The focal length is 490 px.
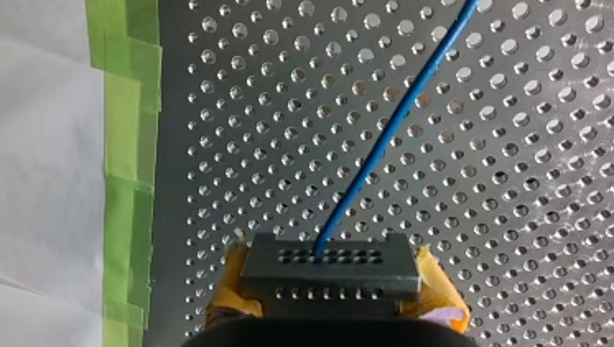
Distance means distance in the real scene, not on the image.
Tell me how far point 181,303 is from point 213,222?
9.3 centimetres

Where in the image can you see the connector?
[330, 260]

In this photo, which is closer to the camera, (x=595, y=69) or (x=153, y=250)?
(x=595, y=69)

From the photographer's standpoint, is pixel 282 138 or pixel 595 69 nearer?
pixel 595 69

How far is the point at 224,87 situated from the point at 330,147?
0.263 ft

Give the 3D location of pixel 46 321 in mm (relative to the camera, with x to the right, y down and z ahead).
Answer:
(-251, 143, 484)

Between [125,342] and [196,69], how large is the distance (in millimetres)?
280

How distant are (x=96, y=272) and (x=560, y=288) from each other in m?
0.374

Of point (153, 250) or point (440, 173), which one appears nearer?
point (440, 173)

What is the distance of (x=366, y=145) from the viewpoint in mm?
330

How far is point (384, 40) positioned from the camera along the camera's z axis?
302 millimetres

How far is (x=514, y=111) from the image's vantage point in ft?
0.984

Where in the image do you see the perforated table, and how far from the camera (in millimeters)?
(567, 199), 317 millimeters

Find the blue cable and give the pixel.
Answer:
(392, 122)

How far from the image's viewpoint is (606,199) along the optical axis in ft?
1.021

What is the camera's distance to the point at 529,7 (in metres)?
0.275

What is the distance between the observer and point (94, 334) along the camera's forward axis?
47.2cm

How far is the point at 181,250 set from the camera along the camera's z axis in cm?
40.3

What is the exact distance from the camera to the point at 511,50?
0.288 m

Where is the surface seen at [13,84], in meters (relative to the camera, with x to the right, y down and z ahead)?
(-0.214, -0.065, 0.373)
